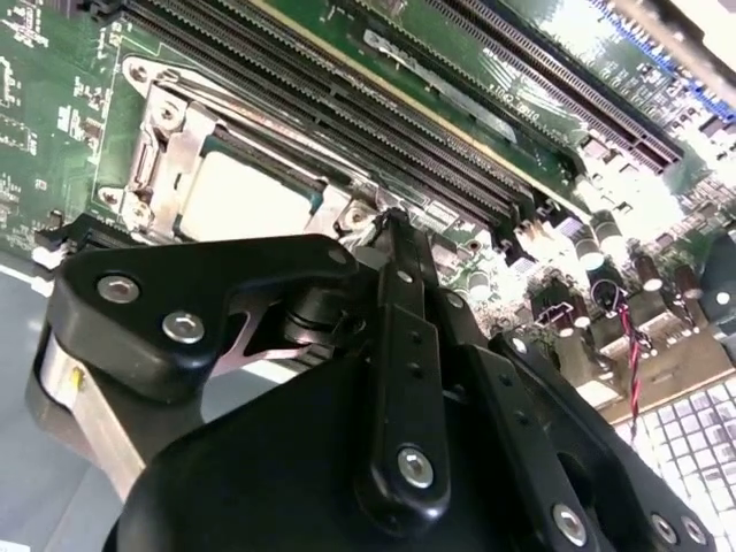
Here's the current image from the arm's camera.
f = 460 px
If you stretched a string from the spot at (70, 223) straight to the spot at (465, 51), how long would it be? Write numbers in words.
Sixteen centimetres
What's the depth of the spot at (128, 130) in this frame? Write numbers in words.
Fifteen centimetres
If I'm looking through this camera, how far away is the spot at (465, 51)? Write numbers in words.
Thirteen centimetres
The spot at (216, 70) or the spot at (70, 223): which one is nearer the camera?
The spot at (216, 70)
